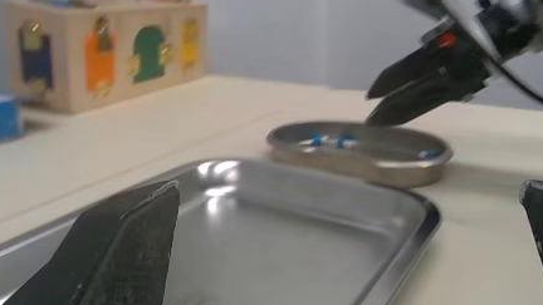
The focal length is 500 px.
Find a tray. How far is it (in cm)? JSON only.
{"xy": [405, 158], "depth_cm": 46.2}
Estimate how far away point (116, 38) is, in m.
0.665
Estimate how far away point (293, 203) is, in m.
0.392
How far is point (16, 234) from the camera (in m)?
0.347
